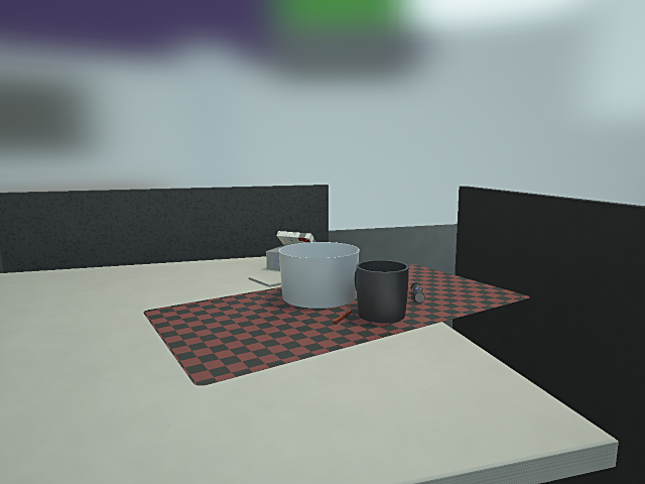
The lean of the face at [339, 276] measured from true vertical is 3°.
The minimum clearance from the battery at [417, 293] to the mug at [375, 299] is 0.050 m.
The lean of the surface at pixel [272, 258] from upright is 0°.
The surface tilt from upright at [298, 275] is 3°.
